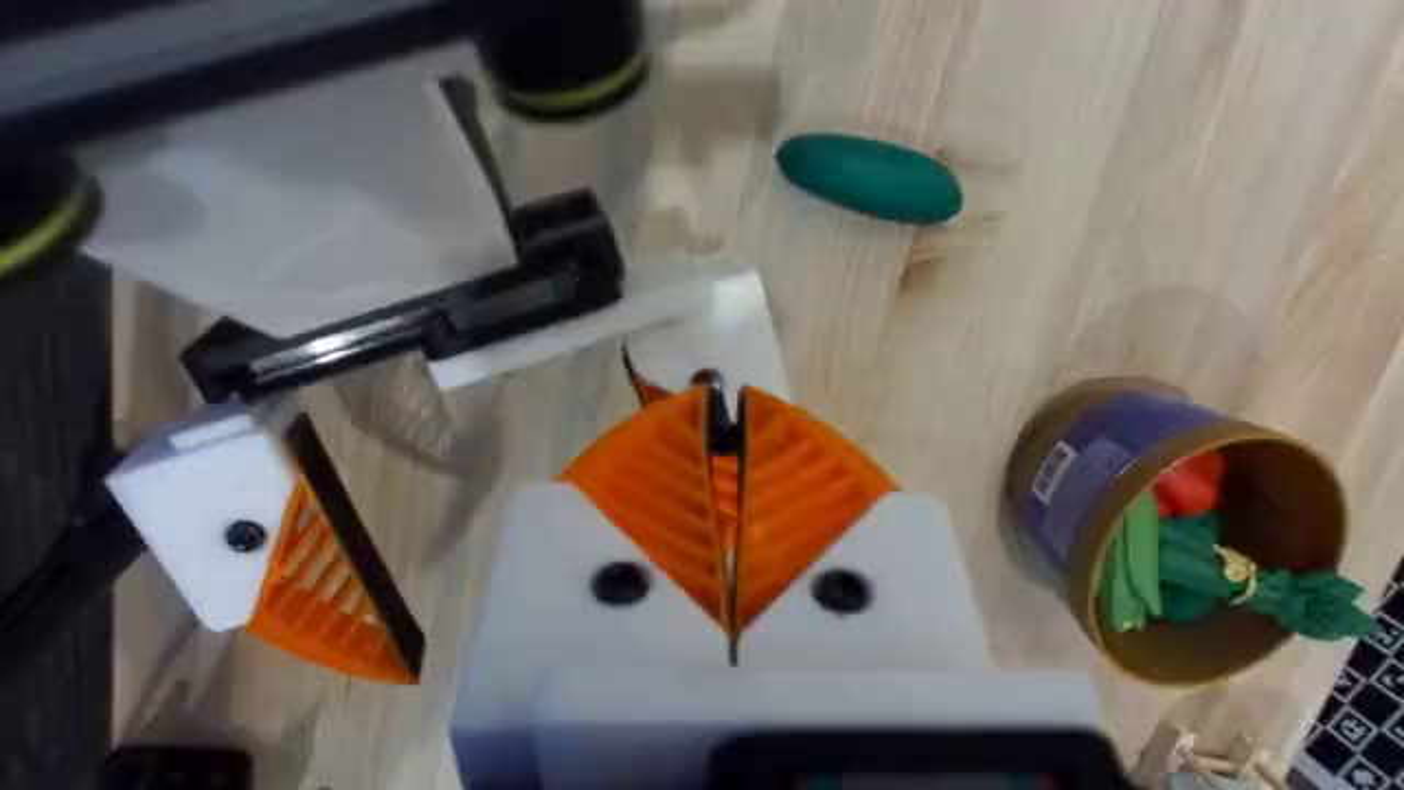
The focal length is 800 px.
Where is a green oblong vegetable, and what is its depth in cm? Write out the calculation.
Position in the image: (872, 176)
Opposite edges: (777, 149), (961, 202)
Size in pixels = √((961 − 777)² + (202 − 149)²) = 191 px
Physical size ≈ 8.9 cm
Distance from the camera = focal length × physical size ÷ size in pixels = 800 × 8.9 ÷ 191 = 37.3 cm
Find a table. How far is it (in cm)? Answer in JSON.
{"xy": [1229, 200], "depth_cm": 42.8}
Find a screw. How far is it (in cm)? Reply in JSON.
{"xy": [718, 418], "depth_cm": 20.7}
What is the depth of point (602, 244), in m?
0.191
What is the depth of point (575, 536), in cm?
16.1
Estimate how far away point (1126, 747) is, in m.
0.554
